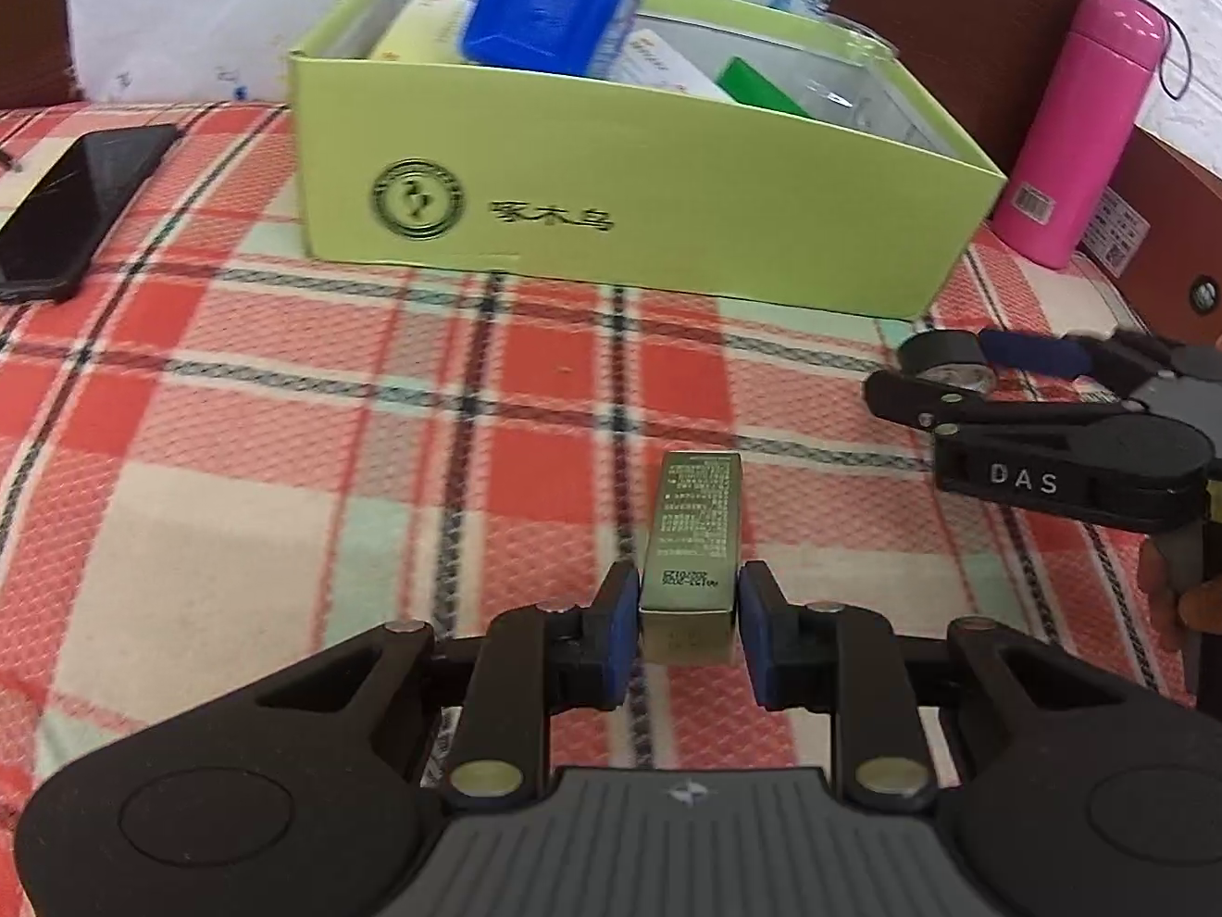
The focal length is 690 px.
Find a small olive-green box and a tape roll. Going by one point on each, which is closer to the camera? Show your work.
Small olive-green box: at (695, 553), depth ≈ 14.7 cm
Tape roll: at (945, 360), depth ≈ 26.7 cm
Compare the depths: 14.7 < 26.7
Closer: small olive-green box
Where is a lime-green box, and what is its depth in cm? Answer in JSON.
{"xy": [642, 192], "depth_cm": 24.1}
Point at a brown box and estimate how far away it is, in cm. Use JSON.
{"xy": [1189, 229], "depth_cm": 36.1}
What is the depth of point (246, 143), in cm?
28.3
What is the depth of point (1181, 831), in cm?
4.2
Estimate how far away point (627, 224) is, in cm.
25.2
